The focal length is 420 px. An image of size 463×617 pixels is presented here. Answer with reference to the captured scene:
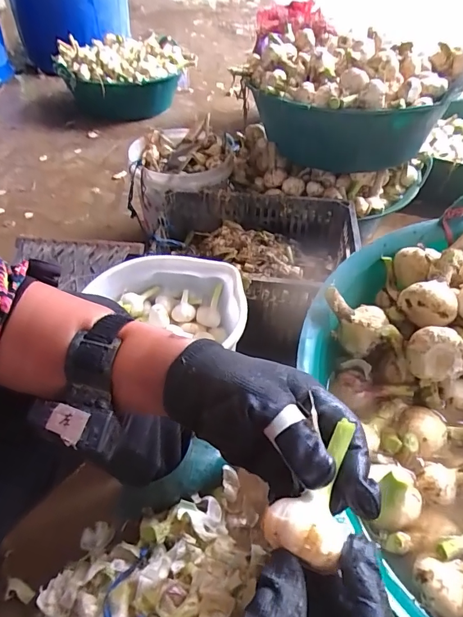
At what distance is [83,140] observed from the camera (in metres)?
1.638

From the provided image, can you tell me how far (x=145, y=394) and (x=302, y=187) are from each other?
89.8cm

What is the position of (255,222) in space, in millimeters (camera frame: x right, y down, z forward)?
(59, -207, 1020)

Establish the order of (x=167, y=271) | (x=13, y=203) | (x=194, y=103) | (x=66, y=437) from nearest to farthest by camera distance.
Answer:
(x=66, y=437)
(x=167, y=271)
(x=13, y=203)
(x=194, y=103)

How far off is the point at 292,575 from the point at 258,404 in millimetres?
88

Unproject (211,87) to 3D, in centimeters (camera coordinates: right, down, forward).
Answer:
(-9.3, -103.3, 197.0)

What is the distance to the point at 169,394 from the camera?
0.990 ft

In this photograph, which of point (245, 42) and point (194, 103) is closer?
point (194, 103)

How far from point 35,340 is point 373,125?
2.684ft

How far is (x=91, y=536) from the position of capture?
0.672m

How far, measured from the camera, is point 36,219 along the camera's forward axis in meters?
1.288

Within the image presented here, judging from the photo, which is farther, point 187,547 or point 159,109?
point 159,109

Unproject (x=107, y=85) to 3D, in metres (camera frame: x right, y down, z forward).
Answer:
(-0.465, -0.836, 1.582)

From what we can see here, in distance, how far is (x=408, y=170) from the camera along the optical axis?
1.117 metres

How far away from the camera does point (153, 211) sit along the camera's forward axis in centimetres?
108.6

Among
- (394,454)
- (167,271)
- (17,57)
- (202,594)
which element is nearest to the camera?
(394,454)

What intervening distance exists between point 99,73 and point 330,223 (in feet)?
3.791

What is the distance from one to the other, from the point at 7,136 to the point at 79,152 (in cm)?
28.6

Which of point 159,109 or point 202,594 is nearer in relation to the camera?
point 202,594

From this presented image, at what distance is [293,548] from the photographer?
21.8 centimetres

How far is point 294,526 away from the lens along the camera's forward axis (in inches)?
8.70

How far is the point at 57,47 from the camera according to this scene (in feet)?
5.405

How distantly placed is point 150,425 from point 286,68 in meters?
0.785
